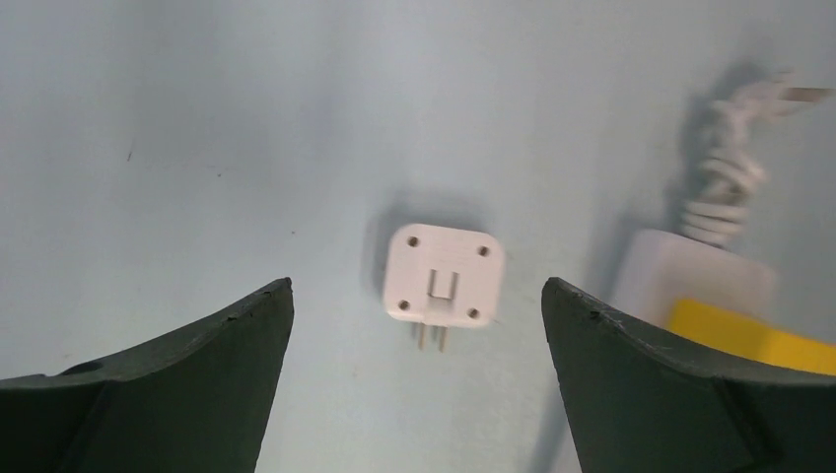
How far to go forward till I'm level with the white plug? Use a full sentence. Measured along the approach axis, the fingertips are short of the white plug by 0.058 m.
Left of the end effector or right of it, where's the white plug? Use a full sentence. In this image, the white plug sits on the gripper's right.
